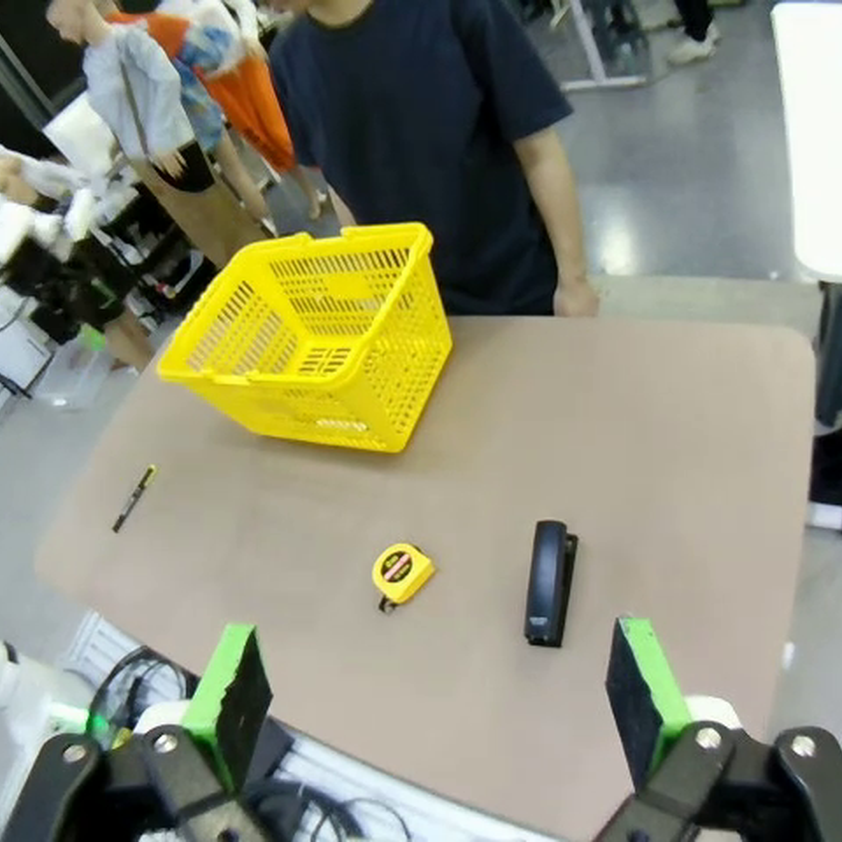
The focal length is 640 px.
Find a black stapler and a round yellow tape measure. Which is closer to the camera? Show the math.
Black stapler: pixel (555, 548), depth ≈ 58.5 cm
Round yellow tape measure: pixel (402, 569), depth ≈ 67.6 cm
Compare the depths: 58.5 < 67.6
Closer to the camera: black stapler
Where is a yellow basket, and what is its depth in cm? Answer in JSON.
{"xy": [316, 341], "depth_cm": 99.8}
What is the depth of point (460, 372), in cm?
84.2
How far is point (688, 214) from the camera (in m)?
2.196
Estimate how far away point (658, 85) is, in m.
2.859
